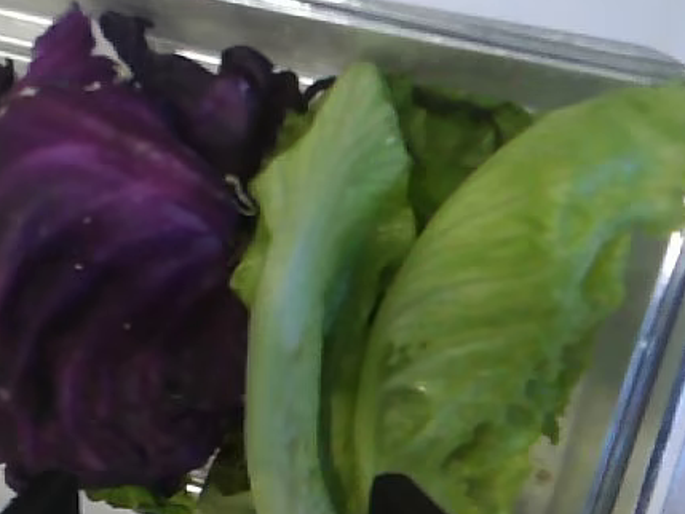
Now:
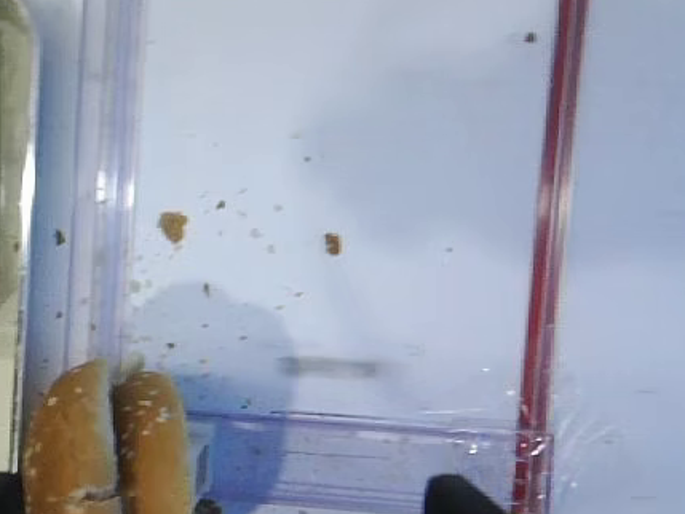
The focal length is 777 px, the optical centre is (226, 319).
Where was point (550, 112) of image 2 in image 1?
out of view
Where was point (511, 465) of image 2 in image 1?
out of view
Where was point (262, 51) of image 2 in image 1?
out of view
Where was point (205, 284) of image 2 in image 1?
out of view
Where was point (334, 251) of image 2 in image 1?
out of view
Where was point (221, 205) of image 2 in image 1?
out of view
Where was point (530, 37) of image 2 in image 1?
out of view
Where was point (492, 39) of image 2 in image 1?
out of view
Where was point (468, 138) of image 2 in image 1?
out of view
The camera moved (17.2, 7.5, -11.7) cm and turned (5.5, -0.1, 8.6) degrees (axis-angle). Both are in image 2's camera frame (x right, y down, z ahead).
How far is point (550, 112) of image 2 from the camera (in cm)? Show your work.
Match in image 1: out of view, so can't triangulate
Estimated depth ~ 28.7 cm
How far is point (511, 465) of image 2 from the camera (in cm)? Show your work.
Match in image 1: out of view, so can't triangulate
Estimated depth ~ 29.6 cm
